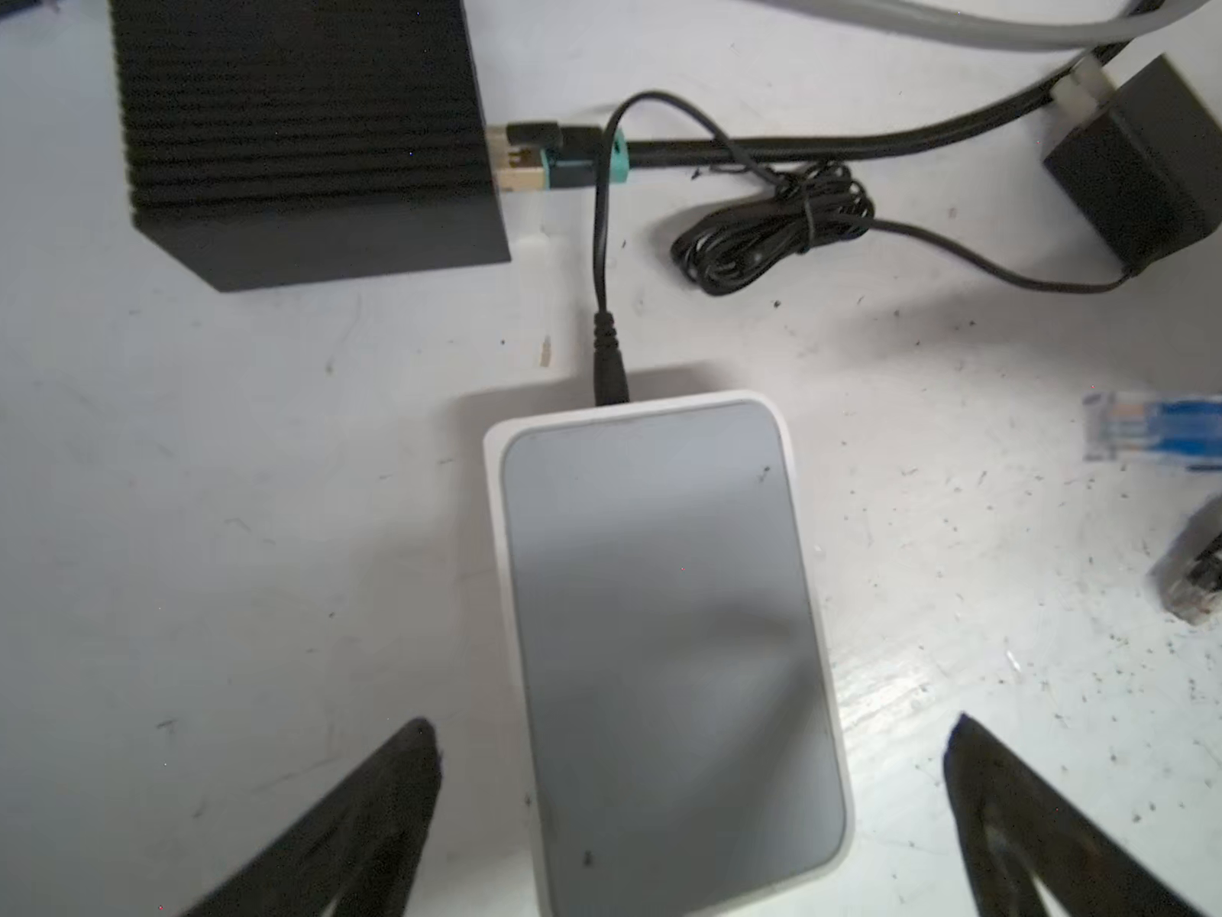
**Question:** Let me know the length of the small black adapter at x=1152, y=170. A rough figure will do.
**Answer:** I'd put the small black adapter at x=1152, y=170 at 7 cm.

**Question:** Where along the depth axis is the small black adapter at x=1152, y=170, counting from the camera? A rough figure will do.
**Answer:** 16 cm or so.

